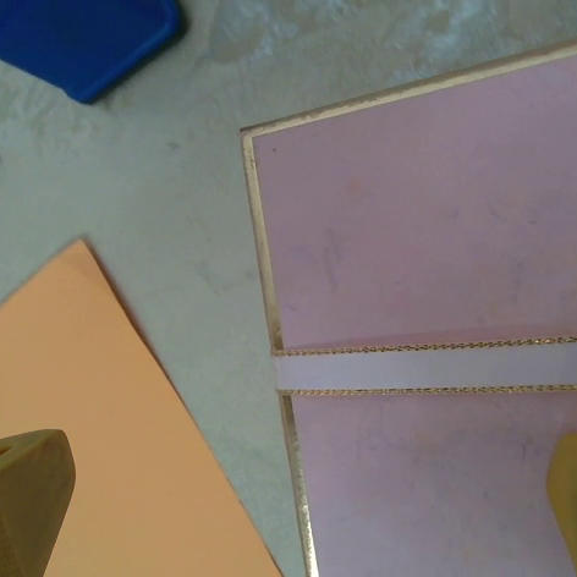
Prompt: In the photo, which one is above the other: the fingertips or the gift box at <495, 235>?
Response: the gift box at <495, 235>

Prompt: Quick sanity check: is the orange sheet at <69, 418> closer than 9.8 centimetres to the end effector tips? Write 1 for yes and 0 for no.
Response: 0

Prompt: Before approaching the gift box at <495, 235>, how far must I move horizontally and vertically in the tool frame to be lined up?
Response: right by 3.7 centimetres, up by 3.7 centimetres

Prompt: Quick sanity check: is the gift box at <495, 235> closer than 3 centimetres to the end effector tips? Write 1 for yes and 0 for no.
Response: 0

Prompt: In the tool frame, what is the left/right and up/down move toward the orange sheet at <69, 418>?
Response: left by 12.1 centimetres, down by 9.5 centimetres

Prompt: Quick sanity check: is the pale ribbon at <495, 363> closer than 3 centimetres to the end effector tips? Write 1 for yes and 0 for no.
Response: 0

